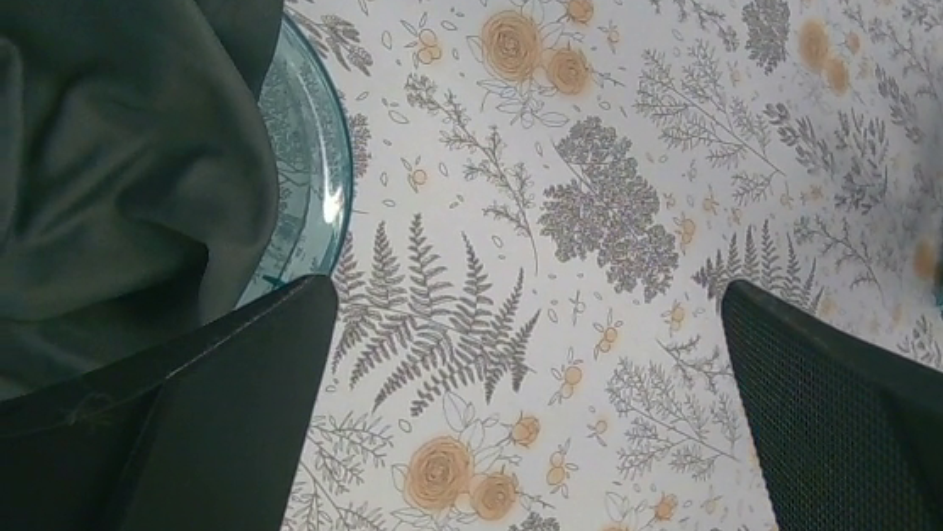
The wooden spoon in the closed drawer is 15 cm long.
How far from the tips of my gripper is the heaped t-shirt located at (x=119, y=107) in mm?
157 millimeters.
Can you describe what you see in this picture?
I see my two dark gripper fingers over a white tablecloth printed with ferns and orange flowers, with a dark green cloth partly covering a clear teal plate on the left.
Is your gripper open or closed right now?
It is open.
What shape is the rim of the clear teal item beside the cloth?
Its rim is curved and looks round.
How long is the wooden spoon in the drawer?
The wooden spoon is 15 cm long.
